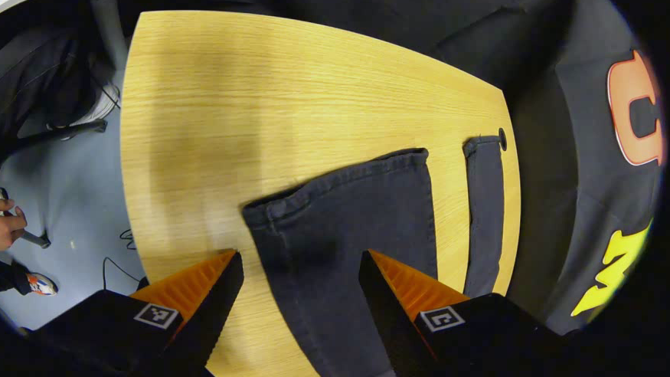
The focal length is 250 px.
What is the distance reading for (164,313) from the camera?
0.205ft

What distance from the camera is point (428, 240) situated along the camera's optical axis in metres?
0.248

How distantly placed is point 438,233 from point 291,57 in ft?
0.847

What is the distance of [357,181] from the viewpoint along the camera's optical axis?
0.194 metres

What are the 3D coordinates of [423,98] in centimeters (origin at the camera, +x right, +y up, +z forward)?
(10.8, 11.6, 25.8)

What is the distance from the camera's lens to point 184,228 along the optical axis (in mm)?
126

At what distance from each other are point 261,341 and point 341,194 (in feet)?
0.491

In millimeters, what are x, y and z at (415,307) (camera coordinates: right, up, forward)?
(35, -59, 90)

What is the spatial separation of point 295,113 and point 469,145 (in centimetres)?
25.8

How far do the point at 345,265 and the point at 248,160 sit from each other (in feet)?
0.387

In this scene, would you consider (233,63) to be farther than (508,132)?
No

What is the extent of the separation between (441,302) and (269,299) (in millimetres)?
118

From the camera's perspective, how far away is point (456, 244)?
0.973 ft

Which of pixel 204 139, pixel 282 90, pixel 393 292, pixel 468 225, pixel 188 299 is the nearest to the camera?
pixel 188 299

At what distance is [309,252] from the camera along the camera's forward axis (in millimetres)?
171

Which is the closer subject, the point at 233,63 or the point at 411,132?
the point at 233,63

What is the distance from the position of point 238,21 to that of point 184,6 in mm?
850

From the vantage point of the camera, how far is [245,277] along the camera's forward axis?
0.485ft

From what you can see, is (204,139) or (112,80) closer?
(204,139)

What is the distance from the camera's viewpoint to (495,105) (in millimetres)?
423

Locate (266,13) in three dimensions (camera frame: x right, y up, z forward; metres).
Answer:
(-0.222, 0.676, 0.611)

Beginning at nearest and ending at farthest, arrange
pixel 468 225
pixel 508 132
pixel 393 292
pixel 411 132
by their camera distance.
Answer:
pixel 393 292
pixel 411 132
pixel 468 225
pixel 508 132

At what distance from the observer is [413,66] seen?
9.98 inches
